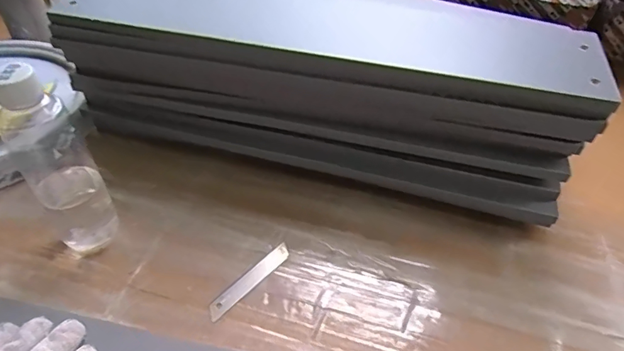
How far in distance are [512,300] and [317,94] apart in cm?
28.2

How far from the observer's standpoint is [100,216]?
0.462m

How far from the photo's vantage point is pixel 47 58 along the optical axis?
0.681 metres

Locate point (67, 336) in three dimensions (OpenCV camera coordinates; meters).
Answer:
(-0.193, 0.127, 0.354)

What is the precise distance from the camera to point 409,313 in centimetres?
40.4

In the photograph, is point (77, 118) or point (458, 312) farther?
point (77, 118)

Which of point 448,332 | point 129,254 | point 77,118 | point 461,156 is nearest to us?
point 448,332

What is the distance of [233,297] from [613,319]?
346mm

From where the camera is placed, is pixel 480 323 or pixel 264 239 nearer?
pixel 480 323

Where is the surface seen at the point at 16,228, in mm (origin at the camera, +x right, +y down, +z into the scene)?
(-303, 54, 462)

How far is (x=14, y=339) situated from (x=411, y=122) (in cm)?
40.8

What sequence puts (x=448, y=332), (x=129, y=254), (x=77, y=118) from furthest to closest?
(x=77, y=118) > (x=129, y=254) > (x=448, y=332)

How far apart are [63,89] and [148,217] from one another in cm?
27.4

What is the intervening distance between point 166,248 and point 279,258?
0.114m

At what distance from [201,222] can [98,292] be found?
11.5 cm

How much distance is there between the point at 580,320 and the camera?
1.337ft

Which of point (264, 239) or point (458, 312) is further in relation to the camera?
point (264, 239)

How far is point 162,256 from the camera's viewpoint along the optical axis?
440mm

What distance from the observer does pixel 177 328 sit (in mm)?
387

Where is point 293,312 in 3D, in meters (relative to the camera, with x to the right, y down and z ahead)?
(-0.017, 0.124, 0.405)

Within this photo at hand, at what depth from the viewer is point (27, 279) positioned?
0.421m

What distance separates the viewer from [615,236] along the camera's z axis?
0.481m

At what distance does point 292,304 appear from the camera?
0.410 metres
